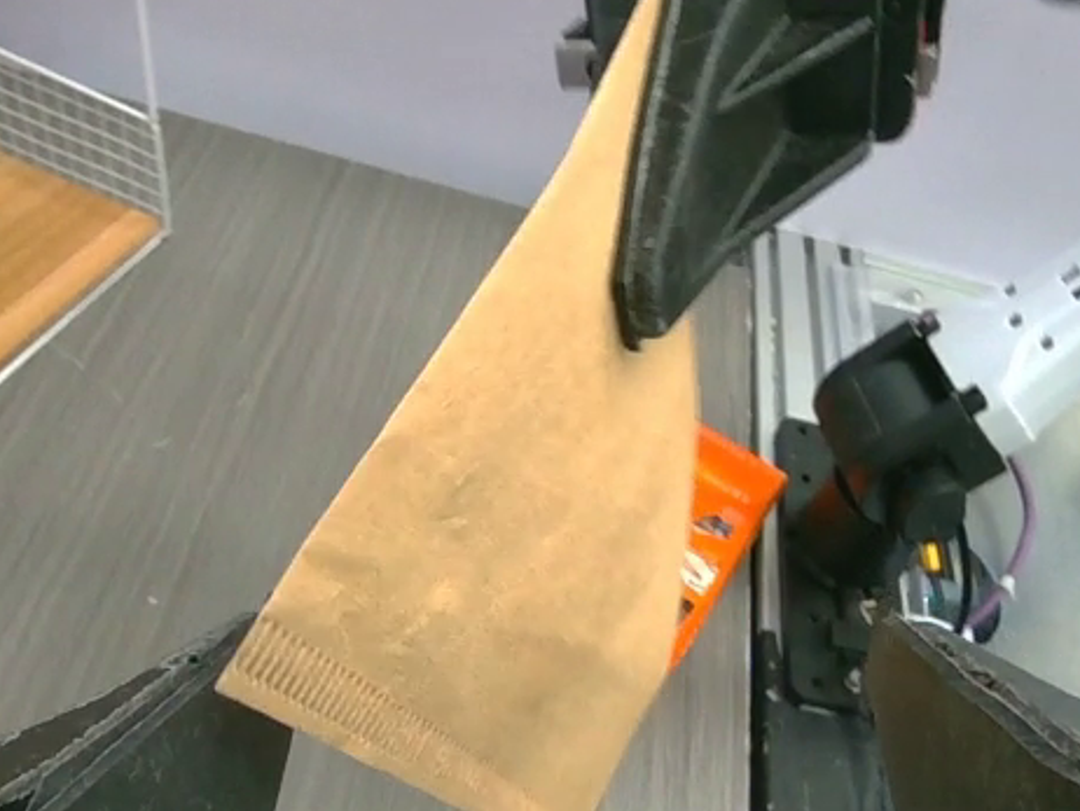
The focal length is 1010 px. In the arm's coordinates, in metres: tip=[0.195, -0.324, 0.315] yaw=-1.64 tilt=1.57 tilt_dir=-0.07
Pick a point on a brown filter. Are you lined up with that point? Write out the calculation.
Brown filter: pixel (454, 648)
Where the gripper would land if lowered straight down: (567, 688)
Error right in the picture ≈ -0.019 m
Error up in the picture ≈ -0.008 m (measured in the arm's xy plane; from this camera angle, the point appears above the landing spot)
Picture right, in the arm's axes = (cos(yaw), sin(yaw)) = (cos(-1.64), sin(-1.64)) = (-0.069, -0.998)
Picture up, in the arm's axes = (-sin(yaw), cos(yaw)) = (0.998, -0.069)
Move = error right × picture right + error up × picture up = -0.019 × (-0.069, -0.998) + (-0.008) × (0.998, -0.069) = (-0.007, 0.020) m
New position = tip + move = (0.195, -0.324) + (-0.007, 0.020) = (0.188, -0.304) m
Length of the move = √((-0.007)² + 0.020²) = 0.021 m
Lined up (within 0.02 m)? 0.021 ≥ 0.02, so no
